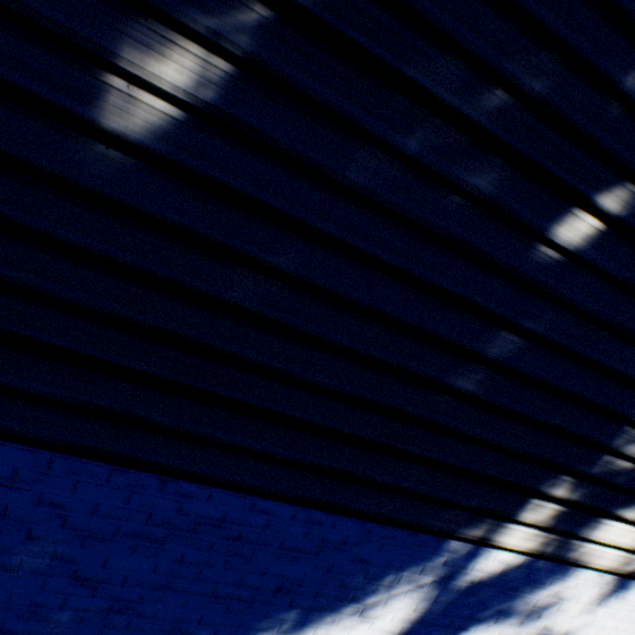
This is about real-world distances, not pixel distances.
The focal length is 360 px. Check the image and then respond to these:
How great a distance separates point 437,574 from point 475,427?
0.84 m

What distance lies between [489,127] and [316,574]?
1.91 meters

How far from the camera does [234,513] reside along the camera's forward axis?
1.44 m

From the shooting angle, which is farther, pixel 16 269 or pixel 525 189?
pixel 525 189

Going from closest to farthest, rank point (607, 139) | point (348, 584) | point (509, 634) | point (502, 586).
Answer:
point (607, 139)
point (348, 584)
point (502, 586)
point (509, 634)

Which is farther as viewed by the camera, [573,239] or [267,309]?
[573,239]

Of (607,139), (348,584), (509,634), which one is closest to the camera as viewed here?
(607,139)

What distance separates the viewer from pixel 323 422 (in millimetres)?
1383

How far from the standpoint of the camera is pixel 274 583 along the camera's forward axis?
158 centimetres

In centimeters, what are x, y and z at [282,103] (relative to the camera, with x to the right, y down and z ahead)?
(-10, -61, 106)

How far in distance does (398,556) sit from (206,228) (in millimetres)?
1656

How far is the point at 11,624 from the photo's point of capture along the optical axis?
1.43 metres

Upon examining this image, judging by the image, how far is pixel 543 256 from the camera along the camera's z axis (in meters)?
1.33

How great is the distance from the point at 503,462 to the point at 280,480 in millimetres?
1001

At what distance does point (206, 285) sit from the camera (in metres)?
1.17

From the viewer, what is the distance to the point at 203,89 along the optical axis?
3.36 feet

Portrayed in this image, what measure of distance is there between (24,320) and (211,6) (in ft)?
3.37

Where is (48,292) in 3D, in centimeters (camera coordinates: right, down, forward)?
(-80, -7, 111)

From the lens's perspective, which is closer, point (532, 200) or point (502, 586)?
point (532, 200)

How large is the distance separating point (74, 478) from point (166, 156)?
113 cm

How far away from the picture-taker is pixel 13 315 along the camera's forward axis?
1111 millimetres

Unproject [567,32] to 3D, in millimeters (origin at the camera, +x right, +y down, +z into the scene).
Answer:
(775, -880, 1119)

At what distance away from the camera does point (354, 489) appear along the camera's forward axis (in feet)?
4.92
